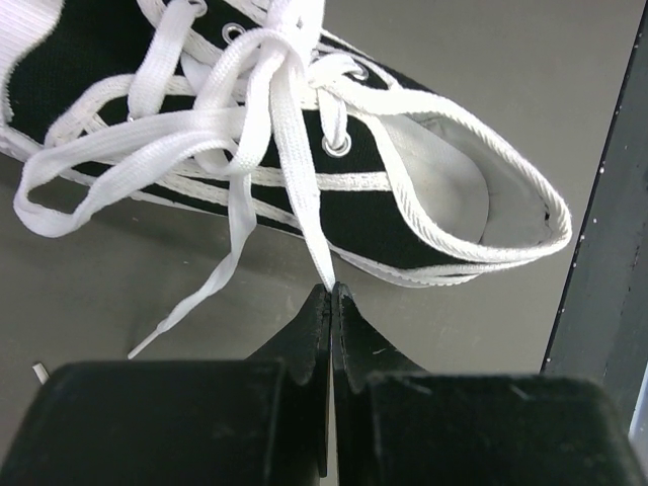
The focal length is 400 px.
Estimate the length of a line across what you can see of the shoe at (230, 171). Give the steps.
Physical size ~ 17.1 cm
Endpoints: (23, 171), (537, 171)
Size in the image = 537 - 23 = 514 px
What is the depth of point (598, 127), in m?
0.292
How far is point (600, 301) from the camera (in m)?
0.301
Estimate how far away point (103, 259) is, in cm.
16.1
